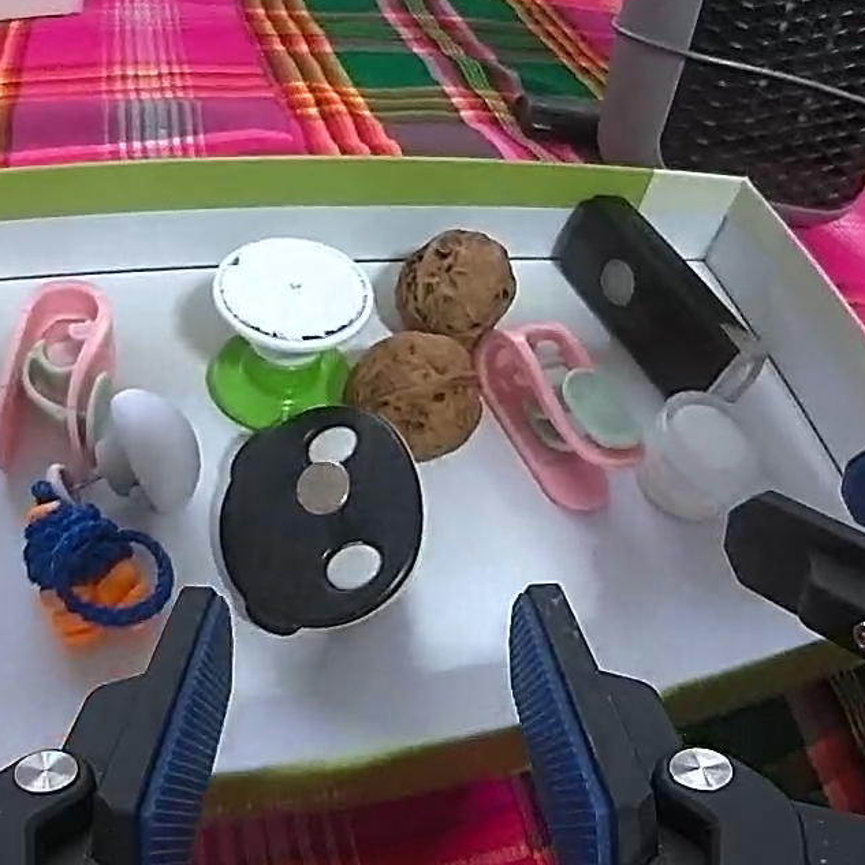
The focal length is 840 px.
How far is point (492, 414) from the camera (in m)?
0.20
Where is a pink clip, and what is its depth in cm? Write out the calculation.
Location: (509, 369)
Edge pixels: (506, 328), (609, 499)
Size in pixels = √((609 − 506)² + (499 − 328)²) = 200 px
Actual size ≈ 4.7 cm
Depth = focal length × actual size ÷ size in pixels = 840 × 4.7 ÷ 200 = 19.7 cm
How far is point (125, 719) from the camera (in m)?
0.09
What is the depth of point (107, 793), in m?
0.07
